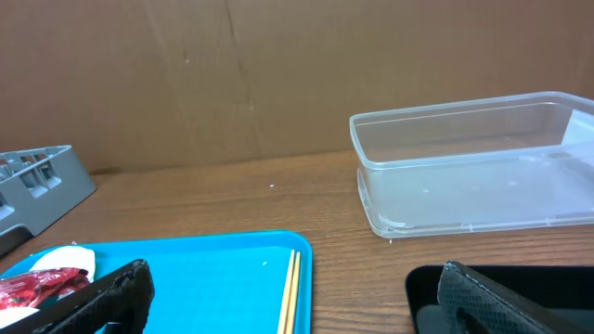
Q1. Please estimate how far the chopstick located at (291, 282) lies ahead of the gripper tips along its pointing axis. Reply in plain English.
A1. Only counting the approach direction, the chopstick located at (291, 282) is forward of the fingertip plane by 6.7 inches.

Q2. In the robot's wrist image, does the tool tip move up or down to aim at the black tray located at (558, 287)? Reply in plain English.
A2. In the wrist camera image, pointing straight at the black tray requires the gripper to move down.

Q3. Please give the horizontal and the vertical move that line up the jaws with the chopstick located at (291, 282). Reply in plain English.
A3. Centering the claw on the chopstick located at (291, 282) means moving it 0.1 inches to the left and 6.9 inches down.

Q4. How far must the end effector move forward until its tips are level with the black tray? Reply in plain English.
A4. Measured along the approach axis, the fingertips are short of the black tray by 4.5 inches.

